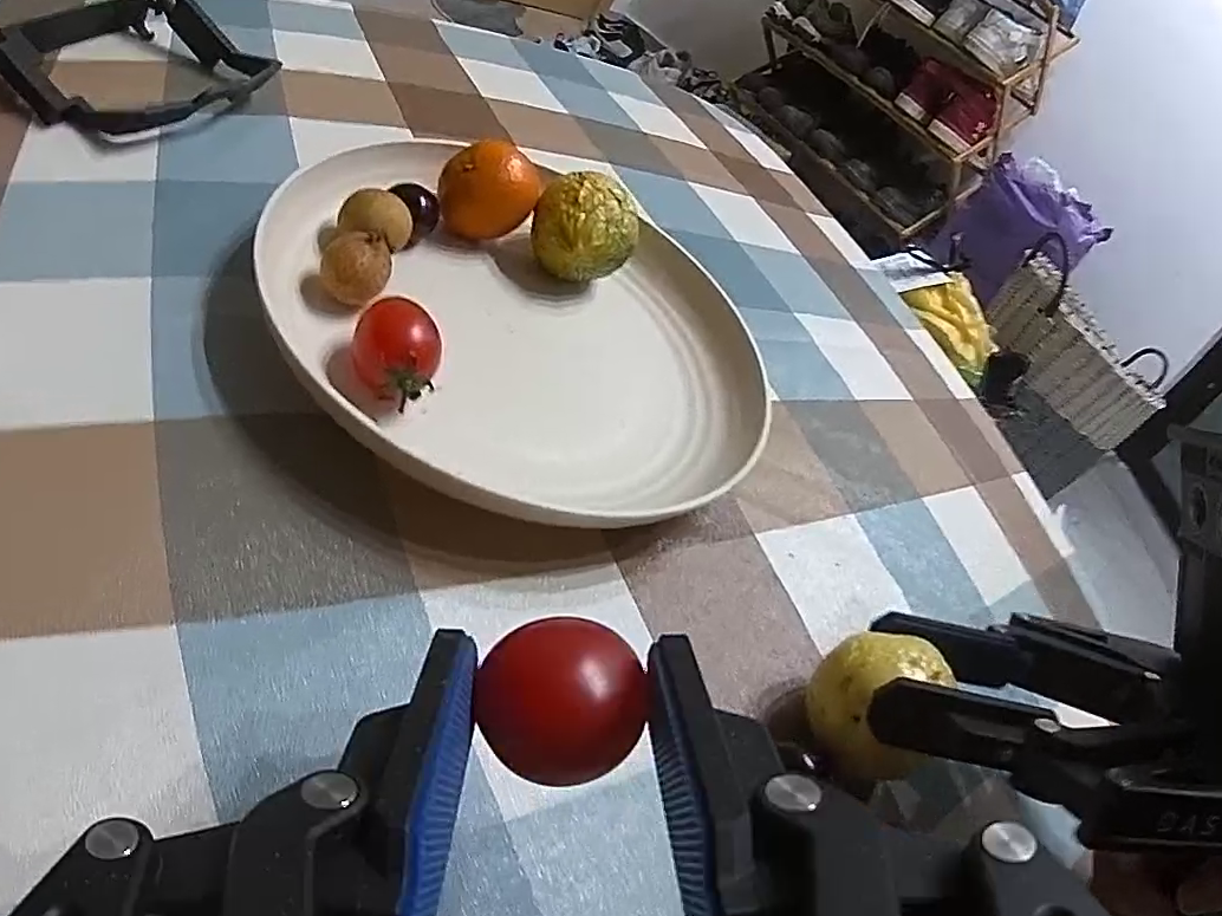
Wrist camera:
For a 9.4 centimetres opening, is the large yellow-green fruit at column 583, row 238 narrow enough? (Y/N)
Y

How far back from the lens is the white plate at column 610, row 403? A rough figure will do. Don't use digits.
Twenty-seven centimetres

